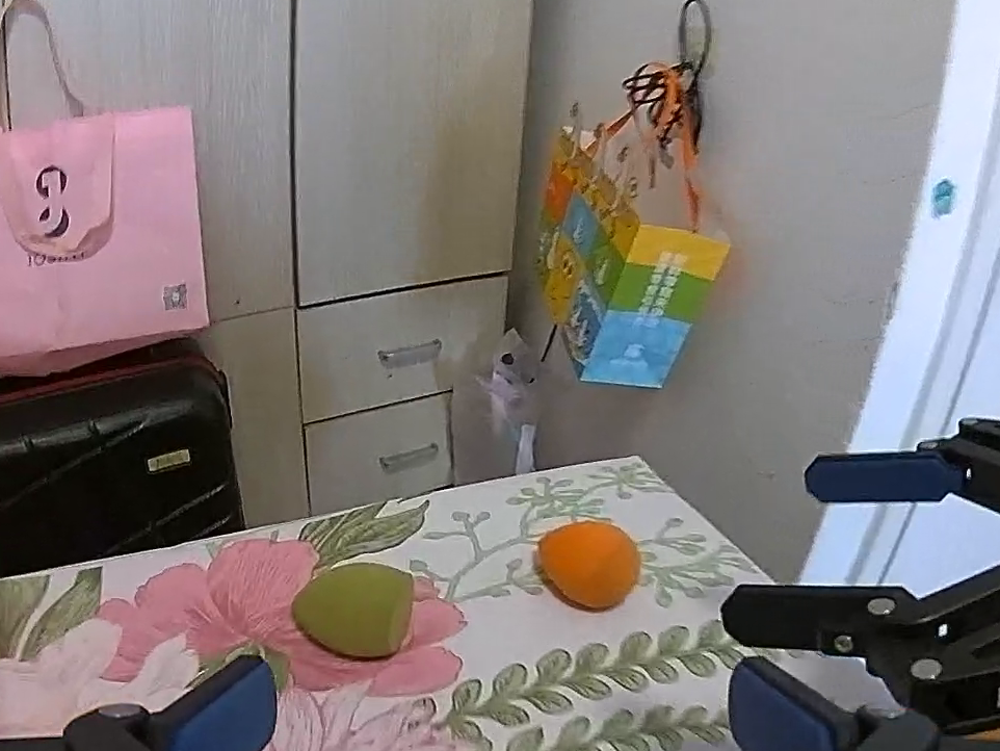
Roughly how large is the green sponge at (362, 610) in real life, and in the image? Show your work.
Real size ≈ 5.1 cm
Edges: (294, 600), (409, 618)
Size in pixels = sqrt((409 - 294)^2 + (618 - 600)^2) = 116 px
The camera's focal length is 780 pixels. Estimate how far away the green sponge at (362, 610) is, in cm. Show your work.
Distance from the camera = focal length * real size / size in pixels = 780 * 5.1 / 116 = 34.3 cm
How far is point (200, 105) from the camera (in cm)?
79.0
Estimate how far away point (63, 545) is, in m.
0.742
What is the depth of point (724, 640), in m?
0.356
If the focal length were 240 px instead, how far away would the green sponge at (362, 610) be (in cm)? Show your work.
Distance from the camera = focal length * real size / size in pixels = 240 * 5.1 / 116 = 10.6 cm
